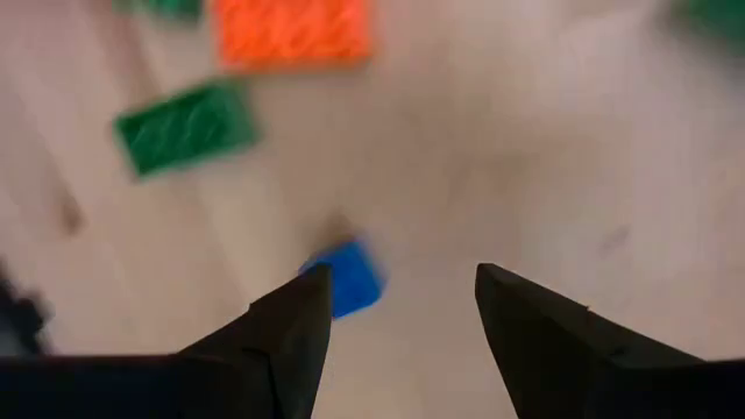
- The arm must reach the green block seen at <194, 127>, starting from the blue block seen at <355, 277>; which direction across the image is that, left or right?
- Left
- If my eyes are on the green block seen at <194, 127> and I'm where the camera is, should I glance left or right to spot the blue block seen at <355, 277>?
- Right
